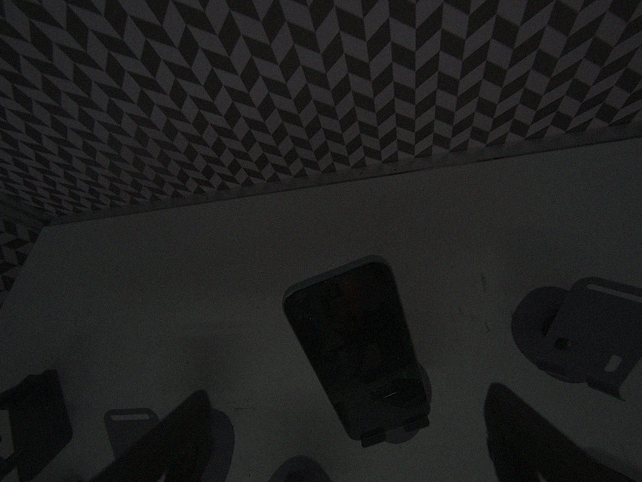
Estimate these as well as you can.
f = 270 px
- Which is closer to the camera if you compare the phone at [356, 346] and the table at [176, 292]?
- Of the two, the phone at [356, 346] and the table at [176, 292], the one nearest the camera is the phone.
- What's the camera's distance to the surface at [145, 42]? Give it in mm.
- Measured from the camera, the surface at [145, 42] is 288mm away.
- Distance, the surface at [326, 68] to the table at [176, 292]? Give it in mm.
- A string stretched from the surface at [326, 68] to the table at [176, 292] would measure 348mm.
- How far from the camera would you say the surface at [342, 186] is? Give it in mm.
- The estimated depth of the surface at [342, 186] from the camera is 409mm.
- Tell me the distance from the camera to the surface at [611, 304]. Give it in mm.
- From the look of it, the surface at [611, 304] is 179mm from the camera.
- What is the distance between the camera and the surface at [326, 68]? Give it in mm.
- The surface at [326, 68] appears at a camera distance of 295mm.
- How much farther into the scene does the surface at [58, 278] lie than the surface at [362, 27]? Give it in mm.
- Relative to the surface at [362, 27], the surface at [58, 278] is further back by 235mm.
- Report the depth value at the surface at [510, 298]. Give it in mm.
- The surface at [510, 298] lies at roughly 277mm from the camera.
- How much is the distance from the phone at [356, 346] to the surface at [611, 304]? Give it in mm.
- The phone at [356, 346] and the surface at [611, 304] are 186mm apart.
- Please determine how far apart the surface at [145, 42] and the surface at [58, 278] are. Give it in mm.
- A string stretched from the surface at [145, 42] to the surface at [58, 278] would measure 430mm.
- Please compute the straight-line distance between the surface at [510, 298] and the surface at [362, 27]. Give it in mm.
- From the surface at [510, 298] to the surface at [362, 27] it is 296mm.
